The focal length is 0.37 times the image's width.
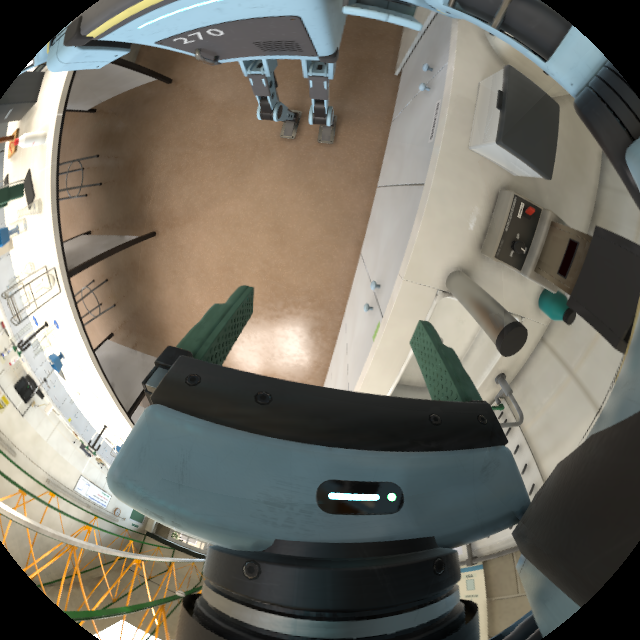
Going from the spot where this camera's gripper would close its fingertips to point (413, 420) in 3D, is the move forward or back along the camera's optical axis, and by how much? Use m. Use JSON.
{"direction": "back", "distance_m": 0.093}

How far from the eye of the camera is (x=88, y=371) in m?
1.00

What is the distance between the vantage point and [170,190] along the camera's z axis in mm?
1261

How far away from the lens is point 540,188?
343 mm

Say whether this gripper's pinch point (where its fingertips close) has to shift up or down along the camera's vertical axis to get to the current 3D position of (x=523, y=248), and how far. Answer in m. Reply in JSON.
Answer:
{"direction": "up", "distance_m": 0.149}

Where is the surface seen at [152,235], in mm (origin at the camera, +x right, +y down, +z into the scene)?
(-1285, -648, 1396)

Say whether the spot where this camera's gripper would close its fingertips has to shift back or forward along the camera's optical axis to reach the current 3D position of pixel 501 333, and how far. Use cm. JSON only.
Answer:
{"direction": "forward", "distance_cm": 14.6}

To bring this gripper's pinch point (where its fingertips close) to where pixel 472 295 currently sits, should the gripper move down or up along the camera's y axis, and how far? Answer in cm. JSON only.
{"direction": "up", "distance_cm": 4.7}

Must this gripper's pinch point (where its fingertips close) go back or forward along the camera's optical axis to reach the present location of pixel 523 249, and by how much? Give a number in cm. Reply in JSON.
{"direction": "forward", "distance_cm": 19.6}

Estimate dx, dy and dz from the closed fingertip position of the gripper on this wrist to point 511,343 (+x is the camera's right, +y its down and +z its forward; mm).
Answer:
(305, 41, 142)

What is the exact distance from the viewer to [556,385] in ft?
1.51

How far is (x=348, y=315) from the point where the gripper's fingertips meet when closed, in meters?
1.23

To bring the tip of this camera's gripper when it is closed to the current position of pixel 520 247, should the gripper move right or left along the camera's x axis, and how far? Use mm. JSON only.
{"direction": "right", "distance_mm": 414}

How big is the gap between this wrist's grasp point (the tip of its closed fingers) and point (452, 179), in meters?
0.47

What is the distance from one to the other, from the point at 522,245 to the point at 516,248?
0.055ft

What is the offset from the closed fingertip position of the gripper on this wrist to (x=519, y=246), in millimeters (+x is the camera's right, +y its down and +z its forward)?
(411, -153, 199)

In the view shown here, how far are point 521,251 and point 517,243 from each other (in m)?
0.02

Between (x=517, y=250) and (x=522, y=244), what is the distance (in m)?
0.02

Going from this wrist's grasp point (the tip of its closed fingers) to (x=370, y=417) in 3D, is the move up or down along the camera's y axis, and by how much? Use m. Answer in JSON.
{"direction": "down", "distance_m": 0.029}

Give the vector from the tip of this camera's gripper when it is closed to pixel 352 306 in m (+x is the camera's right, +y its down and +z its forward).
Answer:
(0.169, -0.072, 1.135)
